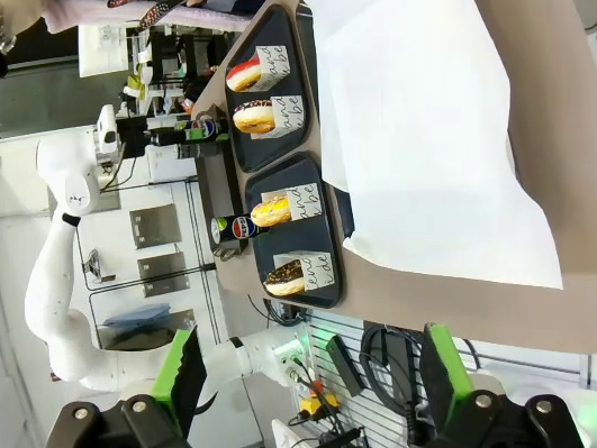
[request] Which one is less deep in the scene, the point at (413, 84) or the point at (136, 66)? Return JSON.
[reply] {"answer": "point at (413, 84)"}
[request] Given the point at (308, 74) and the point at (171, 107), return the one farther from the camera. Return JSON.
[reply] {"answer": "point at (171, 107)"}
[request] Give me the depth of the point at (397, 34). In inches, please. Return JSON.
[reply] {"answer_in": 16.2}
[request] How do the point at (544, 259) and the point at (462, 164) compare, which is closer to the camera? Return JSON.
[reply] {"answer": "point at (544, 259)"}
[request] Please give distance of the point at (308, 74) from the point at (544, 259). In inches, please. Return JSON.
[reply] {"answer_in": 17.8}
